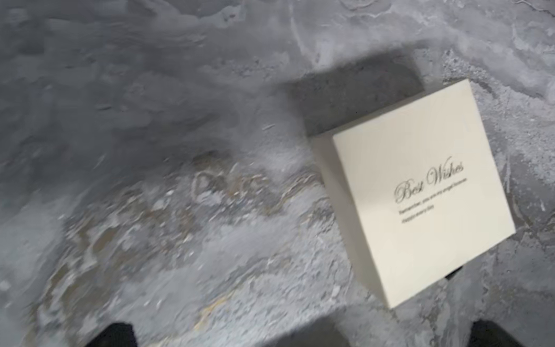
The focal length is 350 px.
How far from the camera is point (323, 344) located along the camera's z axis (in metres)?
0.193

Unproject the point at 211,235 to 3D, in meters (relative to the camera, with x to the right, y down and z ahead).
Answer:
(-0.032, 0.028, 0.179)

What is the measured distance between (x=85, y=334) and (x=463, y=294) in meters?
0.201

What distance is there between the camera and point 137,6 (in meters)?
0.168

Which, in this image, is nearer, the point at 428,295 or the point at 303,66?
the point at 303,66

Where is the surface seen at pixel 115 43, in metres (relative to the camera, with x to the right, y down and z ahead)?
(-0.075, -0.057, 0.167)

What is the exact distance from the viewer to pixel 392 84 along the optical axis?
196mm

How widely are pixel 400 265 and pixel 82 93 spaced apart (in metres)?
0.163

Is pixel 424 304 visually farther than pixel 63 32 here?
Yes

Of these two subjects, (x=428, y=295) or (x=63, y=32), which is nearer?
(x=63, y=32)

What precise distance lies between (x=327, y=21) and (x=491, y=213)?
4.99 inches

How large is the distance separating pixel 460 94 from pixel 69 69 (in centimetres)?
18.4

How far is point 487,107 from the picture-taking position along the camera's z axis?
0.209 m

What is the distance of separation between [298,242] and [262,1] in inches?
4.72

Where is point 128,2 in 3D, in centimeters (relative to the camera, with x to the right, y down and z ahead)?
(-7.0, -7.6, 16.7)

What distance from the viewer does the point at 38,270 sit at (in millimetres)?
166

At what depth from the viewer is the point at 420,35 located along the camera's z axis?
0.198 m

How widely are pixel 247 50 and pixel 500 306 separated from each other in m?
0.210

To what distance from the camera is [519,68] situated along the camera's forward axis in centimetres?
21.3

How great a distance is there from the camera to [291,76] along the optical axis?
0.603ft

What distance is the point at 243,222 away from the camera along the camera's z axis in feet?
0.598
